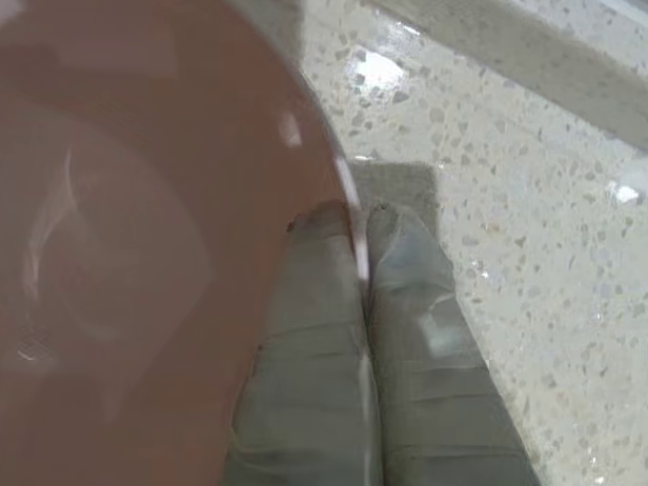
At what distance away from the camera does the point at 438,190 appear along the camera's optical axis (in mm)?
233

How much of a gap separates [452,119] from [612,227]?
0.07 metres

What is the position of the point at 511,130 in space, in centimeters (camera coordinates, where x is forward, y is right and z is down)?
(23.8, 6.4, -3.8)

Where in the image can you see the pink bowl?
(55, 246)

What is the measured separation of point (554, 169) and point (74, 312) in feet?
0.54

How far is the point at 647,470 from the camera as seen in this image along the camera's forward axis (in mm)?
240

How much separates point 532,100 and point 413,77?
43mm

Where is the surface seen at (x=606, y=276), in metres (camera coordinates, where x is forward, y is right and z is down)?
(0.241, 0.098, 0.012)

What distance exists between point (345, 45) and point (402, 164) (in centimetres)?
4.4

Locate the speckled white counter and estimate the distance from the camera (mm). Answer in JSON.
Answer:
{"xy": [614, 329], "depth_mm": 240}

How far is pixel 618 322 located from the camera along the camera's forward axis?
0.789 ft

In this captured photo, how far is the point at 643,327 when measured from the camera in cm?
24.1

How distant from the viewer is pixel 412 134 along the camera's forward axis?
232 millimetres

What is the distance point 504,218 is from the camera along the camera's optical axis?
237 millimetres

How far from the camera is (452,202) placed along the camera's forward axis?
23.5cm

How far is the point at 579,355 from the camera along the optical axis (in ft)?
0.78
